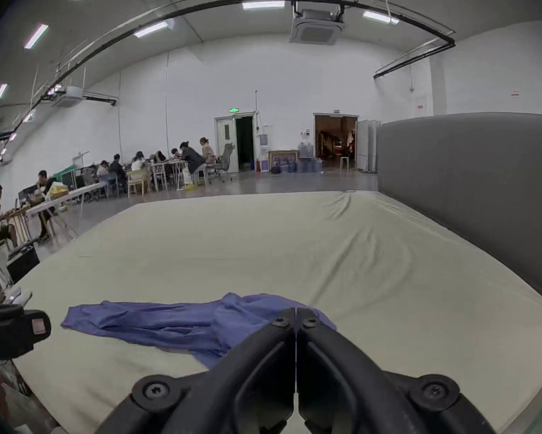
(1) How do the spot at pixel 144,198 and the spot at pixel 392,77 compare, which is closer to the camera?
Solution: The spot at pixel 144,198
(2) Next, the distance between the spot at pixel 167,154 and the spot at pixel 144,198. (in m) Roughly is fine.
Solution: Roughly 3.3 m
(3) Let me know the depth of the spot at pixel 276,121. (in m) Roughly is fine.
Solution: Roughly 6.5 m
